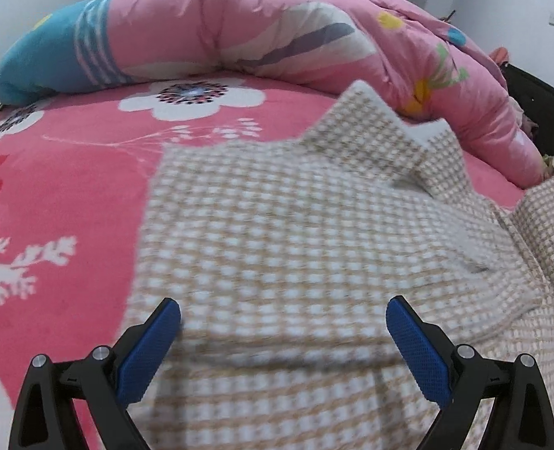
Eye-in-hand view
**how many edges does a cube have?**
12

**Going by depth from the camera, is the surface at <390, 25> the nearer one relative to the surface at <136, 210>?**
no

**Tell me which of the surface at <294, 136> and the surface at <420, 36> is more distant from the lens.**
the surface at <420, 36>

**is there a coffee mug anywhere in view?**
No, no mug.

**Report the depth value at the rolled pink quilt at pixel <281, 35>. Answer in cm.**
about 38.8 centimetres

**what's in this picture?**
A beige and white checked piece of fabric, maybe a garment, is spread out on a pink floral cover with a bunched pink and blue quilt behind it and black gripper jaws in front.

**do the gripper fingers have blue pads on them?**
Yes, they do.

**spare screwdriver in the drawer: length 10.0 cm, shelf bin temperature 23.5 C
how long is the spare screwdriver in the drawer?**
10.0 cm

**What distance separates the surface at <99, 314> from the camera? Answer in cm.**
about 12.5 centimetres

